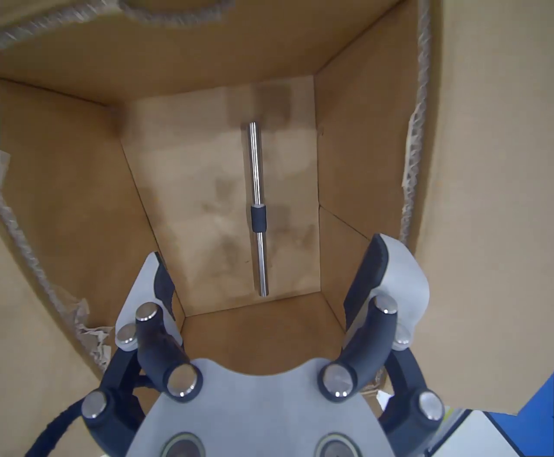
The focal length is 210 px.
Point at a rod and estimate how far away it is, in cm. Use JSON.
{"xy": [254, 145], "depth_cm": 23.0}
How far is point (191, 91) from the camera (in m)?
0.210
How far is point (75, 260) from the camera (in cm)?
13.8
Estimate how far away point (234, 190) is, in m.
0.258
